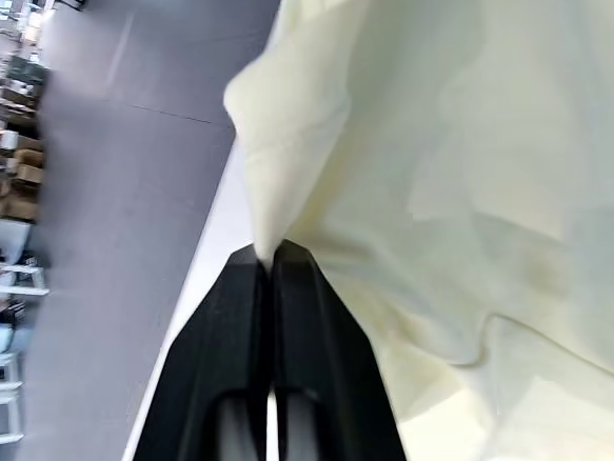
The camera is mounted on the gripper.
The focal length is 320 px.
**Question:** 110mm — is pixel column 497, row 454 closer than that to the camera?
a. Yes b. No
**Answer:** b. No

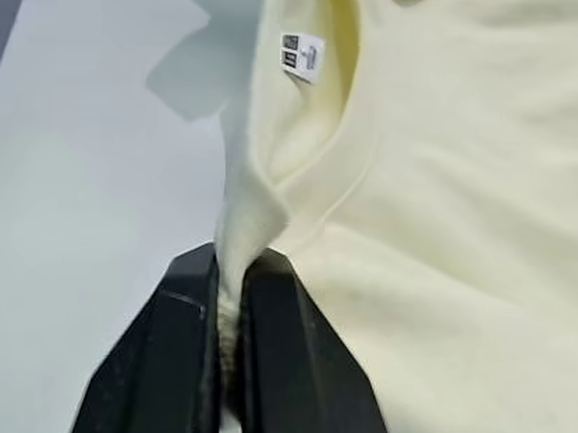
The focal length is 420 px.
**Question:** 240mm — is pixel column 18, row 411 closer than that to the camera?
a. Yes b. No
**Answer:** a. Yes

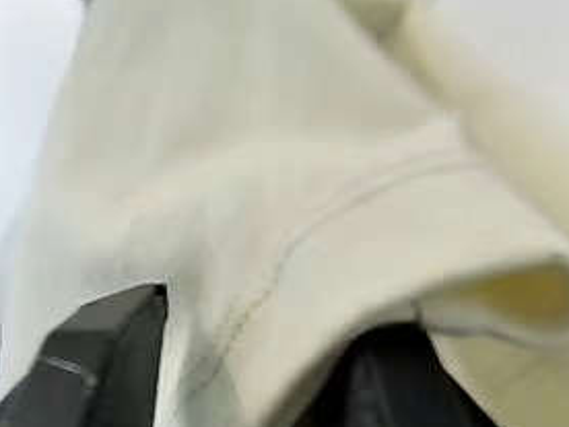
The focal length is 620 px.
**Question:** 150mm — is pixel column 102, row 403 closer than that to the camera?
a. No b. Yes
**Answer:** b. Yes

